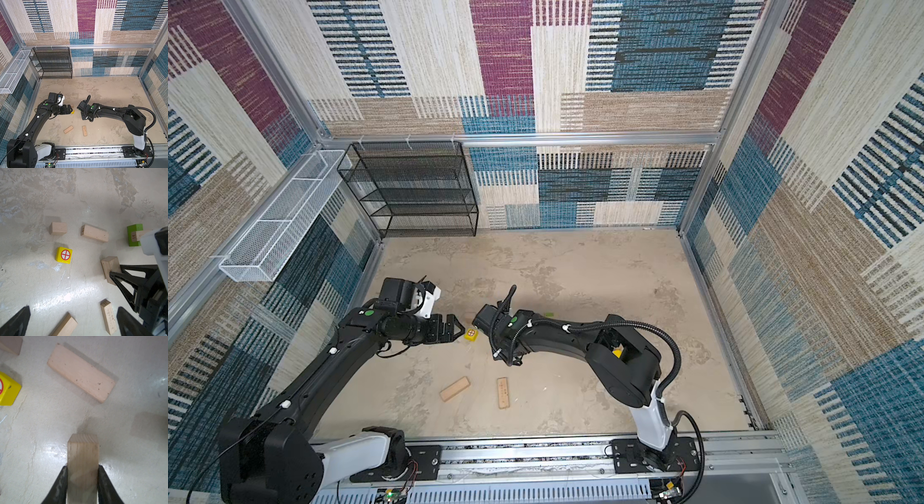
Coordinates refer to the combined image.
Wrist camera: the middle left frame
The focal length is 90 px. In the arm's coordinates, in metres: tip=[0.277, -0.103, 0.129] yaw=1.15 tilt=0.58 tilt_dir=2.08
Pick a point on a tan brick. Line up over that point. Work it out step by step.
Tan brick: pixel (109, 265)
Spot straight below the gripper: (52, 273)
Error right in the picture ≈ 0.128 m
Error up in the picture ≈ 0.012 m
Picture right, in the arm's axes = (cos(yaw), sin(yaw)) = (cos(1.15), sin(1.15)) = (0.408, 0.913)
Picture up, in the arm's axes = (-sin(yaw), cos(yaw)) = (-0.913, 0.408)
Move = error right * picture right + error up * picture up = 0.128 * (0.408, 0.913) + 0.012 * (-0.913, 0.408) = (0.041, 0.122) m
Target = tip + move = (0.277, -0.103) + (0.041, 0.122) = (0.318, 0.019) m
Distance to move = sqrt(0.041^2 + 0.122^2) = 0.129 m
Lined up before moving (within 0.02 m)? 0.129 >= 0.02, so no
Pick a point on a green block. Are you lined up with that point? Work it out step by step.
Green block: pixel (133, 227)
Spot straight below the gripper: (52, 273)
Error right in the picture ≈ 0.237 m
Error up in the picture ≈ 0.107 m
Picture right, in the arm's axes = (cos(yaw), sin(yaw)) = (cos(1.15), sin(1.15)) = (0.408, 0.913)
Picture up, in the arm's axes = (-sin(yaw), cos(yaw)) = (-0.913, 0.408)
Move = error right * picture right + error up * picture up = 0.237 * (0.408, 0.913) + 0.107 * (-0.913, 0.408) = (-0.001, 0.260) m
Target = tip + move = (0.277, -0.103) + (-0.001, 0.260) = (0.276, 0.157) m
Distance to move = sqrt((-0.001)^2 + 0.260^2) = 0.260 m
Lined up (within 0.02 m)? 0.260 >= 0.02, so no
